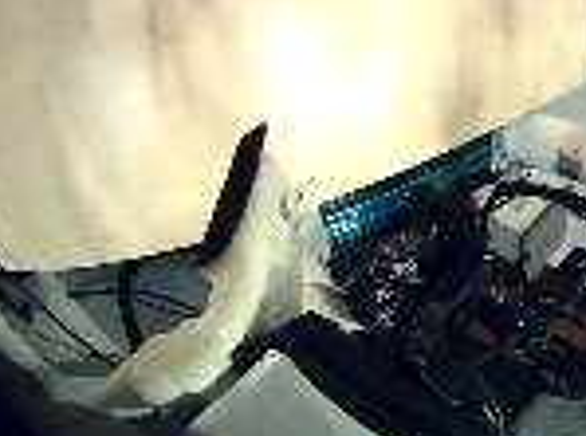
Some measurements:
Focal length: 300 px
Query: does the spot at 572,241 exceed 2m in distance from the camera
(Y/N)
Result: N
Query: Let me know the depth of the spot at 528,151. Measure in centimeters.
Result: 38.7cm
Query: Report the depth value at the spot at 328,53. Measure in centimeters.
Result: 24.2cm
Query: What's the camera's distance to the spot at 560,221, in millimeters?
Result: 1119mm
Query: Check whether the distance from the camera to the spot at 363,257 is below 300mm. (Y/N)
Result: N
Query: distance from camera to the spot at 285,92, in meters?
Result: 0.256m
